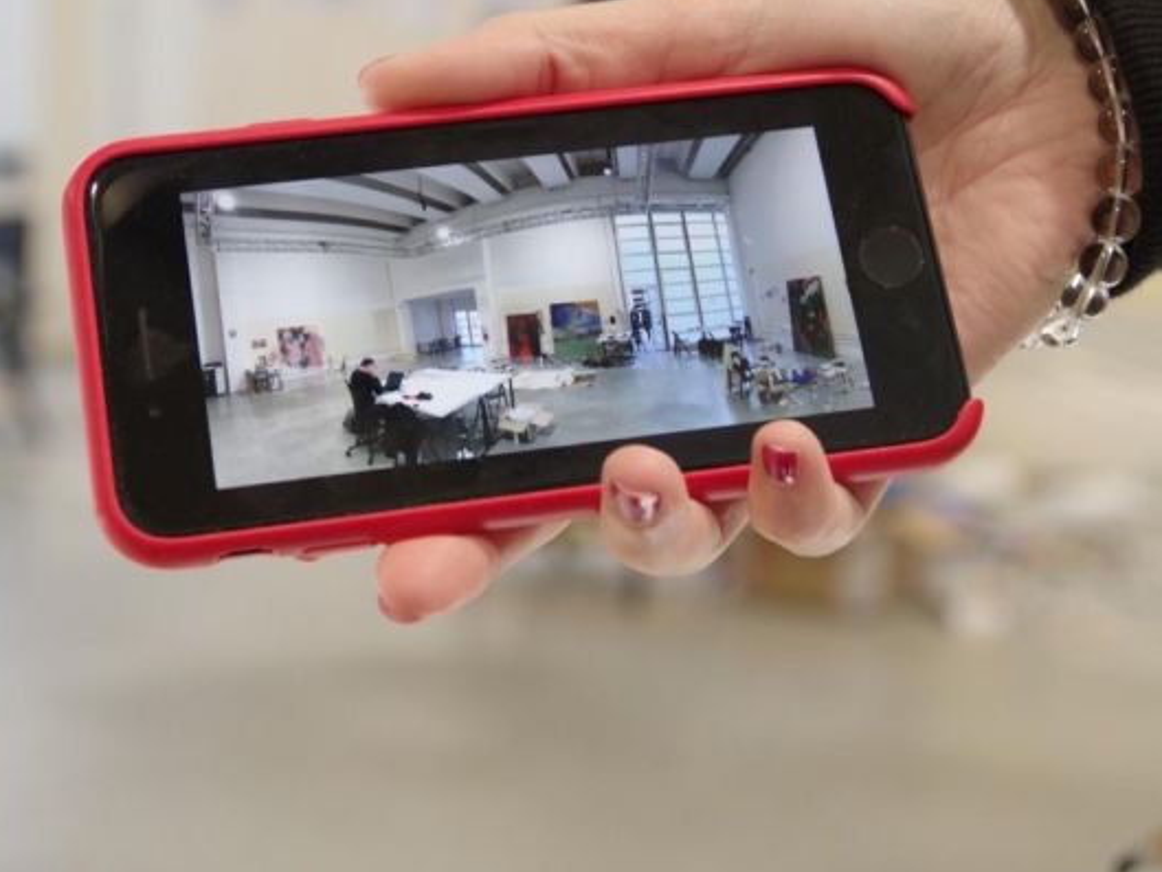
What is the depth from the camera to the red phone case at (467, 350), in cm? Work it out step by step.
Opposite edges: (79, 362), (940, 264)
True span across the line of sight ≈ 32.9 cm
Span in the image = sqrt((940 - 79)^2 + (362 - 264)^2) = 867 px
Focal length ≈ 1400 px
Depth = focal length * true span / span in the image = 1400 * 32.9 / 867 = 53.1 cm
